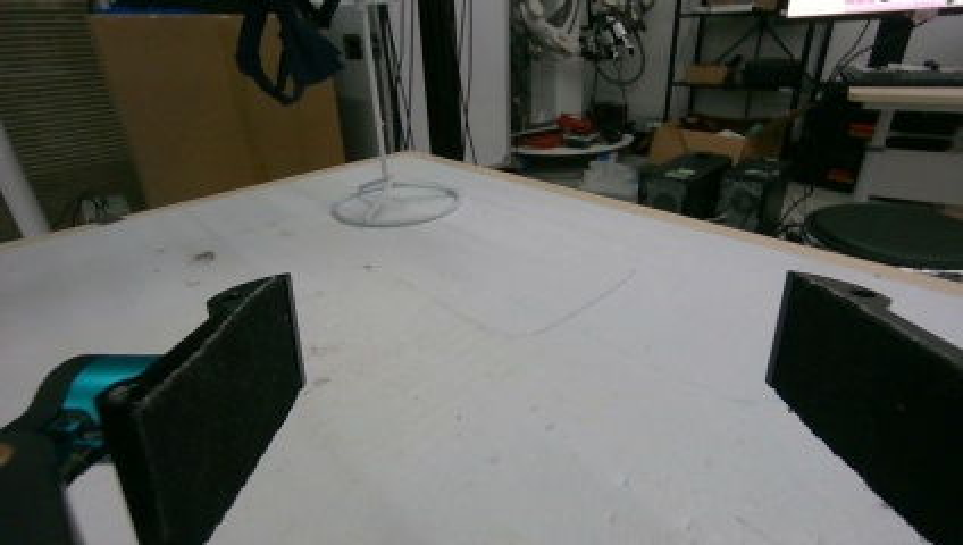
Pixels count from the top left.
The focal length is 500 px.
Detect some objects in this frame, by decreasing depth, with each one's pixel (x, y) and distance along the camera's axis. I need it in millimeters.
cardboard box: [698, 73]; 2974 mm
brown cardboard panel: [671, 141]; 2579 mm
cardboard box: [739, 139]; 2258 mm
brown cardboard panel: [194, 123]; 1666 mm
black speaker box: [750, 196]; 1606 mm
black speaker box: [689, 185]; 1577 mm
white desk: [934, 178]; 1450 mm
black keyboard: [852, 76]; 1272 mm
black stool: [891, 235]; 952 mm
white wire stand: [389, 200]; 555 mm
white desk: [532, 362]; 283 mm

